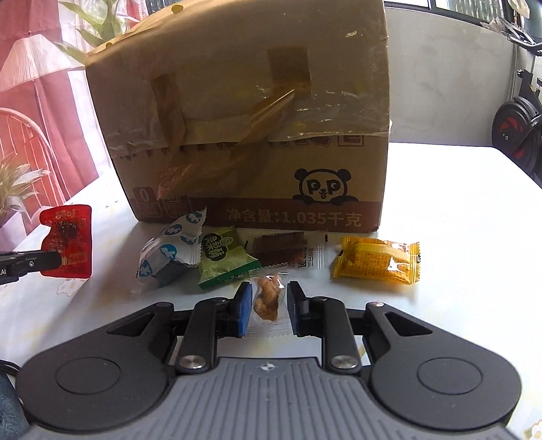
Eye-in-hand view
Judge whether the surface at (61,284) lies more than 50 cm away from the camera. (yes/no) No
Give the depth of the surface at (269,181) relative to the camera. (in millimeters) 228 mm
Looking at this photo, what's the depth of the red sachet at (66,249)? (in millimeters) 206 mm
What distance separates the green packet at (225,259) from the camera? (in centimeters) 20.7 cm
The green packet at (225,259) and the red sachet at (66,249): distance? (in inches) 6.9 in
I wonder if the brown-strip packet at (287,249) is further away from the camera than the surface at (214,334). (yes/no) Yes
